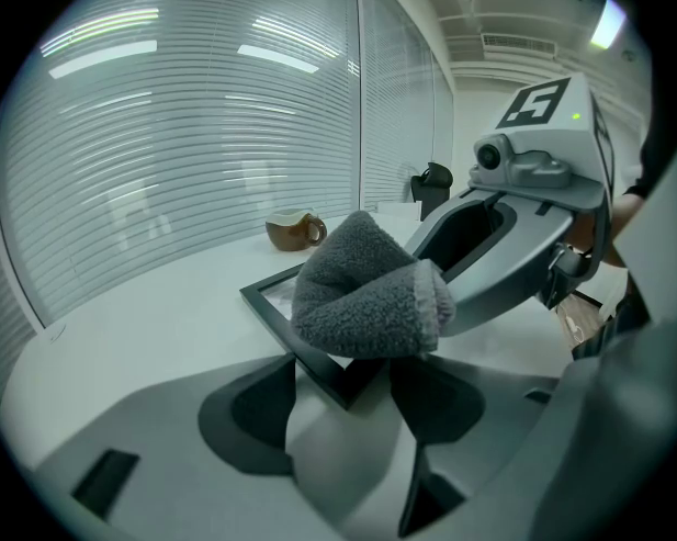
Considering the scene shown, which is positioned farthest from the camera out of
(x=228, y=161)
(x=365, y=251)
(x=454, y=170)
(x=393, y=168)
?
(x=454, y=170)

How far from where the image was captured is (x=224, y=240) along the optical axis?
358 mm

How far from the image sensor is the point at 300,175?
1.484ft

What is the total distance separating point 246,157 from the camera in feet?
1.067

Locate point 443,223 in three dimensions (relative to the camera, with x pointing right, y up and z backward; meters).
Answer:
(0.086, 0.039, -0.119)

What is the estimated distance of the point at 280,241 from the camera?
0.903ft

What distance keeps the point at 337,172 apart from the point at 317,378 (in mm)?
626

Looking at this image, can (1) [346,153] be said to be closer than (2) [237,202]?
No

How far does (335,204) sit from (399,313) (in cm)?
60.6

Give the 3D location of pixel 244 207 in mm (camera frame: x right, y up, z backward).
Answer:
(-238, 158, -371)

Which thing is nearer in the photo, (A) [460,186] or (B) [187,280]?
(B) [187,280]

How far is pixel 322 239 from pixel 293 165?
12.16 inches

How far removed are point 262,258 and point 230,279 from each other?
0.072 metres

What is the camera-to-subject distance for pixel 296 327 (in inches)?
3.30

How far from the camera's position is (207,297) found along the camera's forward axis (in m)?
0.168

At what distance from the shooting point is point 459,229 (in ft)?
0.392

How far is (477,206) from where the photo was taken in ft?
0.351

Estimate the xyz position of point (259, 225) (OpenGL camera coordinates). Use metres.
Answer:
(-0.215, 0.123, -0.418)

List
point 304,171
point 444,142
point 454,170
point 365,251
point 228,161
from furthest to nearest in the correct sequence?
point 454,170 → point 444,142 → point 304,171 → point 228,161 → point 365,251

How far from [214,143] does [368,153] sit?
570 mm

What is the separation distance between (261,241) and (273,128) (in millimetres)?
307

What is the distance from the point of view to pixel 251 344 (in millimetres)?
119

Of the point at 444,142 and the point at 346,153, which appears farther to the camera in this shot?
the point at 444,142
